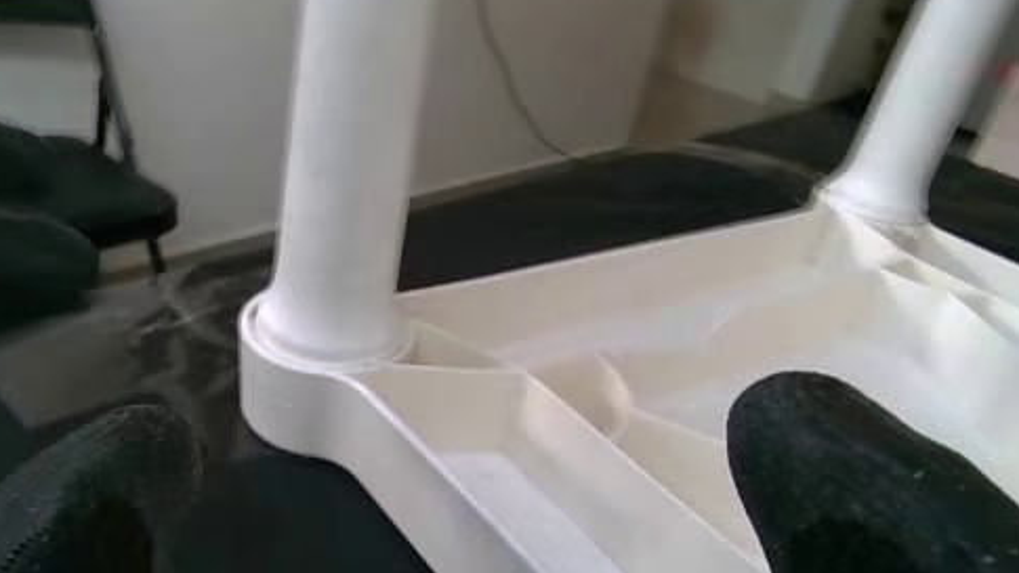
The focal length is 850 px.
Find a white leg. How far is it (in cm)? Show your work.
Location: (339, 97)
Opposite edges: (295, 91), (418, 105)
Size in the image = sqrt((418 - 295)^2 + (105 - 91)^2) = 124 px
Real size ≈ 3.8 cm
Distance from the camera = focal length * real size / size in the image = 850 * 3.8 / 124 = 26.0 cm
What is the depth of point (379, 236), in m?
0.280
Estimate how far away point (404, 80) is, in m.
0.259
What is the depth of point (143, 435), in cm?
9.2
